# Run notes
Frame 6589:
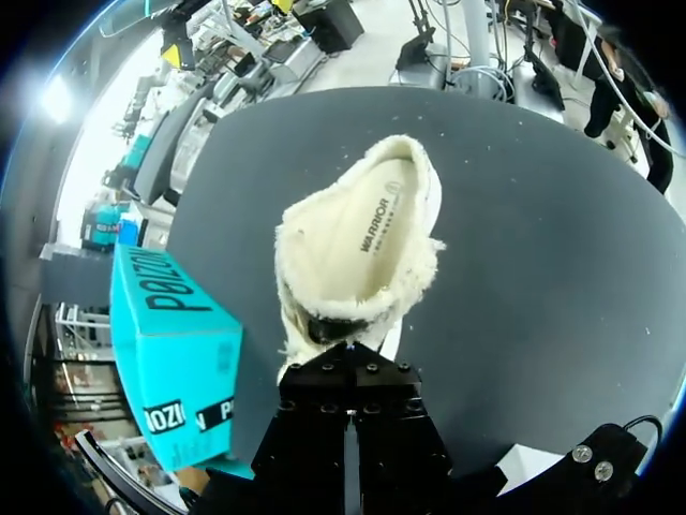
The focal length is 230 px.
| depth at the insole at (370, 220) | 19.9 cm |
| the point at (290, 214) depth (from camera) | 14.2 cm |
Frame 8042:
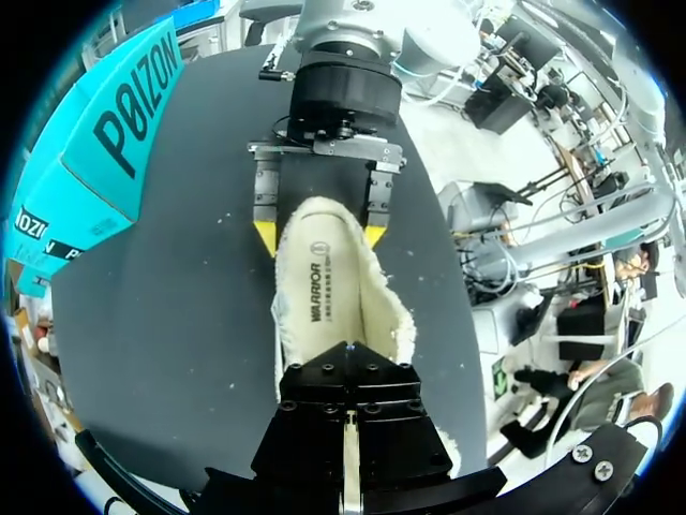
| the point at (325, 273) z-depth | 18.1 cm |
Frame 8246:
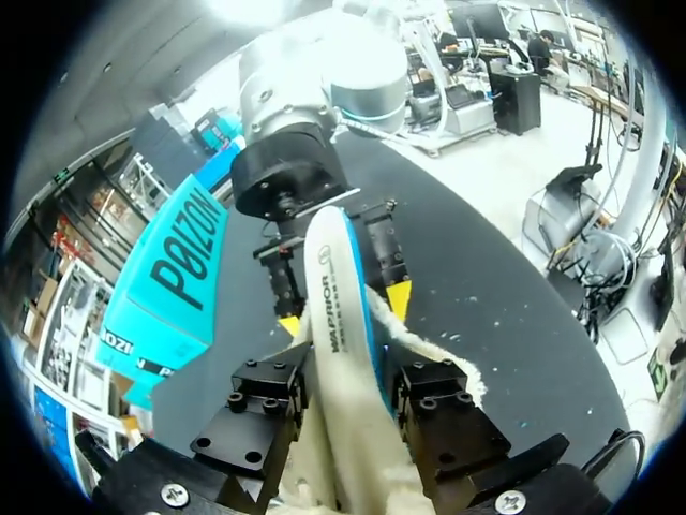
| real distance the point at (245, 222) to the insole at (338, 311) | 38.6 cm |
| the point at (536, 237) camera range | 69.6 cm |
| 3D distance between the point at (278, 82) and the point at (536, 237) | 99.6 cm |
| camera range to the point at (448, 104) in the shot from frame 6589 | 20.7 cm |
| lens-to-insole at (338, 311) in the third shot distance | 11.2 cm |
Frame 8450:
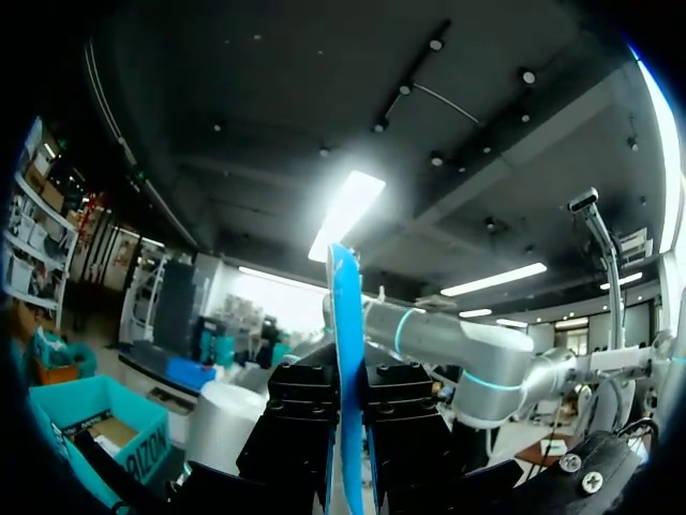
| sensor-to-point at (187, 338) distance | 140.3 cm |
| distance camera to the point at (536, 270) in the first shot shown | 15.4 cm |
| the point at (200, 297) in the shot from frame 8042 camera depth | 18.8 cm |
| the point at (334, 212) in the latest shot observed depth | 245.8 cm |
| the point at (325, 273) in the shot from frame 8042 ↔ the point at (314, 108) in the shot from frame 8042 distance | 12.2 cm |
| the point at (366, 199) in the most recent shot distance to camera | 215.4 cm |
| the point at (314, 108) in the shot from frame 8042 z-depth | 9.9 cm |
